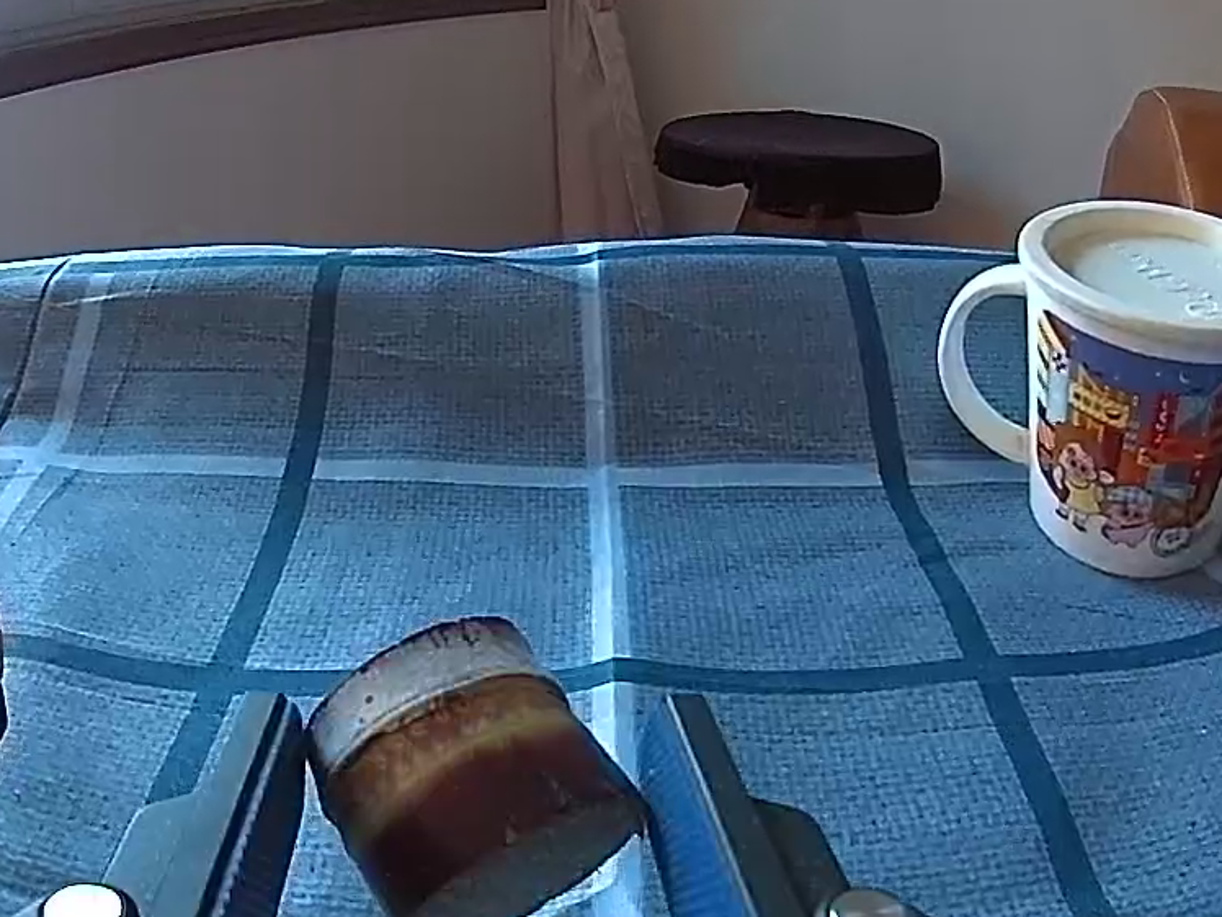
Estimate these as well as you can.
The physical width of the short brown cylinder comes out to 30 mm.
For the short brown cylinder versus the blue checked cloth, closer to the camera is the short brown cylinder.
The mug at (1157,311) and the short brown cylinder at (468,790) sit about 240 mm from each other.
